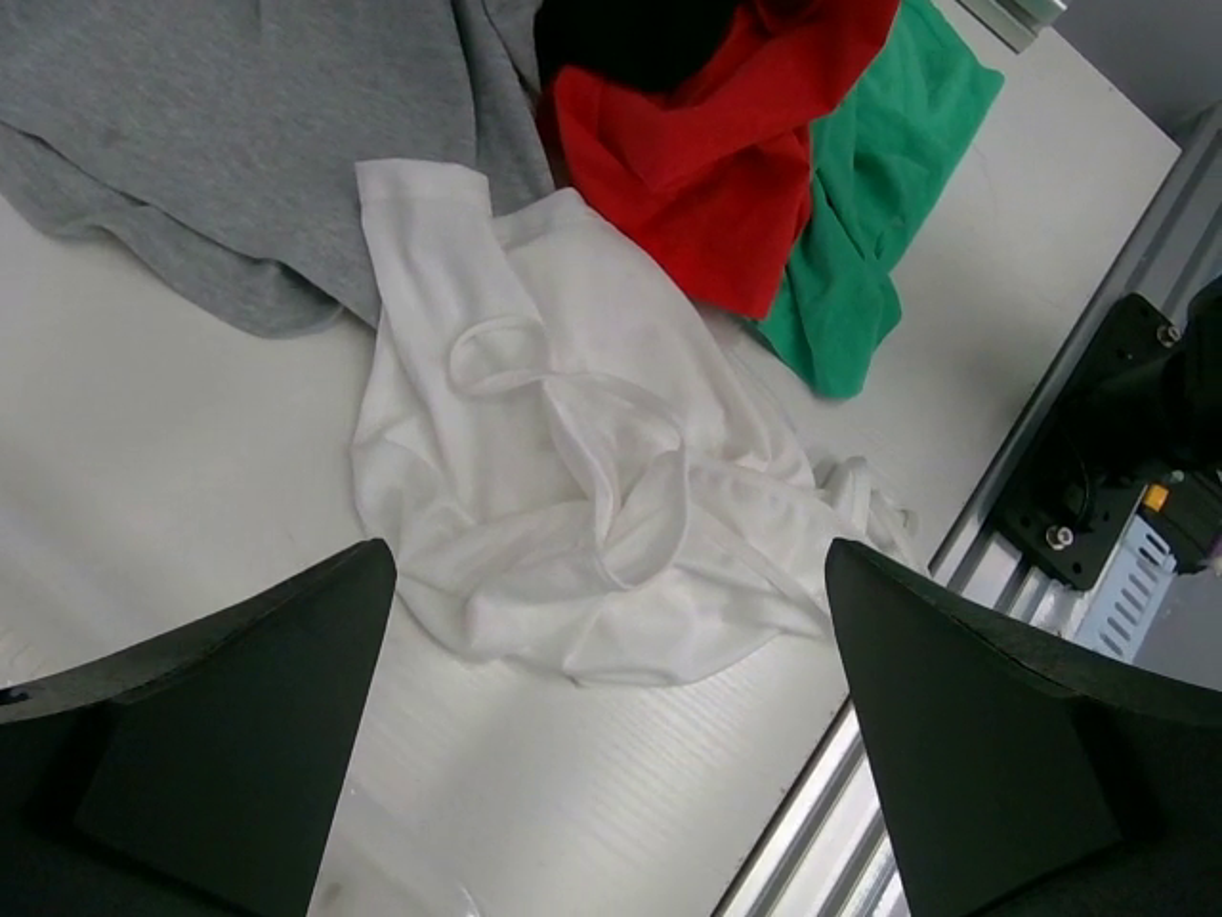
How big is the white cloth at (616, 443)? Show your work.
Actual size ≈ 22.1 cm
Edge pixels: (613, 680), (620, 233)
Size in pixels = √((620 − 613)² + (680 − 233)²) = 447 px
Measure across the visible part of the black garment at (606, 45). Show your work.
Actual size ≈ 8.9 cm
Edge pixels: (537, 45), (718, 45)
Size in pixels = 718 − 537 = 181 px
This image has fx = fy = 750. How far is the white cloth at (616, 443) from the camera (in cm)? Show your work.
Distance from the camera = focal length × actual size ÷ size in pixels = 750 × 22.1 ÷ 447 = 37.1 cm
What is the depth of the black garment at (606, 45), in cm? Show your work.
Distance from the camera = focal length × actual size ÷ size in pixels = 750 × 8.9 ÷ 181 = 36.9 cm
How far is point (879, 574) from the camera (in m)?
0.124
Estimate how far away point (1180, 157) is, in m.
0.540
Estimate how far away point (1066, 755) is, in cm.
7.1
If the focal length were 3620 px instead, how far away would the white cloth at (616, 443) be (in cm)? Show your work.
Distance from the camera = focal length × actual size ÷ size in pixels = 3620 × 22.1 ÷ 447 = 179.0 cm
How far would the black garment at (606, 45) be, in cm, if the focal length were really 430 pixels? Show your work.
Distance from the camera = focal length × actual size ÷ size in pixels = 430 × 8.9 ÷ 181 = 21.1 cm
